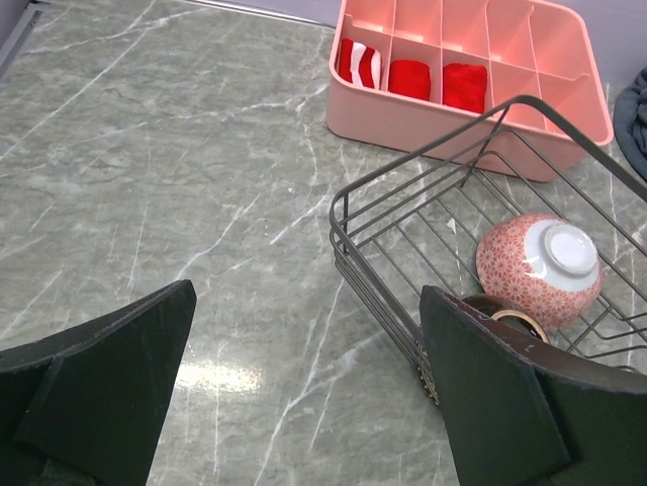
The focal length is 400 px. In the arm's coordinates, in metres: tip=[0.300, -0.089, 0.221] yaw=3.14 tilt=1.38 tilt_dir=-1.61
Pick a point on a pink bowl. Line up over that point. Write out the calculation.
Pink bowl: at (538, 262)
Where the gripper would land: (270, 384)
Offset right in the picture ≈ 0.217 m
Offset up in the picture ≈ 0.096 m
Picture right, in the arm's axes = (cos(yaw), sin(yaw)) = (cos(3.14), sin(3.14)) = (-1.000, 0.002)
Picture up, in the arm's axes = (-sin(yaw), cos(yaw)) = (-0.002, -1.000)
Move = offset right × picture right + offset up × picture up = 0.217 × (-1.000, 0.002) + 0.096 × (-0.002, -1.000) = (-0.217, -0.096) m
Target = tip + move = (0.300, -0.089) + (-0.217, -0.096) = (0.083, -0.185) m
Distance to move = √((-0.217)² + (-0.096)²) = 0.237 m
Lined up already (within 0.02 m)? 0.237 ≥ 0.02, so no
